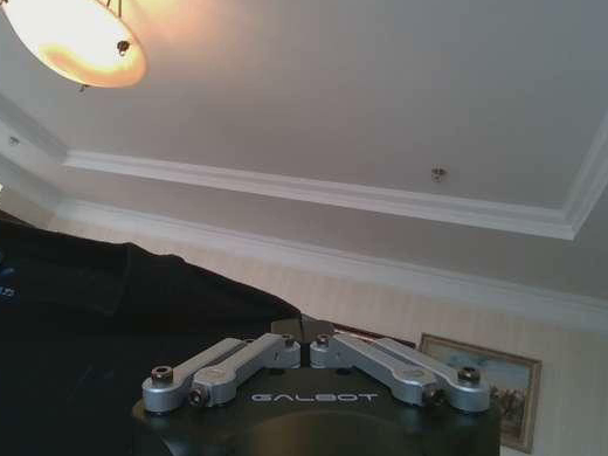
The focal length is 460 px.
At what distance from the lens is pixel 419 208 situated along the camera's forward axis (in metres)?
2.615

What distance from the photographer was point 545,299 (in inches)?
121.67

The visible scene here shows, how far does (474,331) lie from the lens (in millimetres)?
3169

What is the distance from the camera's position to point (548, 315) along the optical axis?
3.068 meters

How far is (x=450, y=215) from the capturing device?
2570mm

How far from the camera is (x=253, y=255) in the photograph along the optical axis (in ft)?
12.335

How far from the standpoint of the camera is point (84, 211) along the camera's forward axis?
433.1 centimetres

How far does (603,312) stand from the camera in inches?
116.97
